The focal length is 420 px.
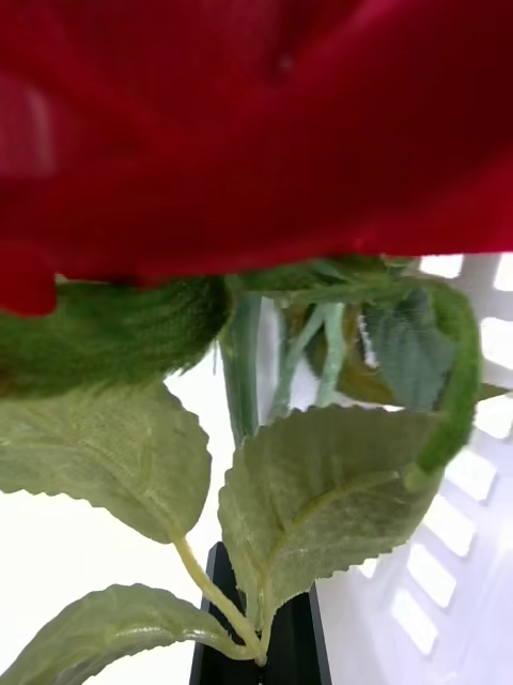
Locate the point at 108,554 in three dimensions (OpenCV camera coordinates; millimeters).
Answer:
(-69, 102, 202)

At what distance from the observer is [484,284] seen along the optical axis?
163mm

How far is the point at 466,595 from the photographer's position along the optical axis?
0.546 feet

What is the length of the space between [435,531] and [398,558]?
0.032 metres

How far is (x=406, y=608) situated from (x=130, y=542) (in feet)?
0.443

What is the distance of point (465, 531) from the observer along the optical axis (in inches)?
6.59

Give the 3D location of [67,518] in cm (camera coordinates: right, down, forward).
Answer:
(-8.4, 8.0, 19.1)

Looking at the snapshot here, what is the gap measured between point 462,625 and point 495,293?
13.4 cm

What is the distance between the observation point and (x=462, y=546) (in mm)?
168

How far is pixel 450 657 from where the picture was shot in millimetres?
173

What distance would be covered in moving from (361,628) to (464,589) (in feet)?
0.271

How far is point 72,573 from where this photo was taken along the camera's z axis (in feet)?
0.654

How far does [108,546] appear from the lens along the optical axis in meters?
0.201

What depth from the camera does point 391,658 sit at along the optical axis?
0.205 metres

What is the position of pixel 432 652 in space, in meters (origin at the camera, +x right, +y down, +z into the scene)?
(0.079, 0.135, 0.182)

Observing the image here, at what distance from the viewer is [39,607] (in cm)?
20.0
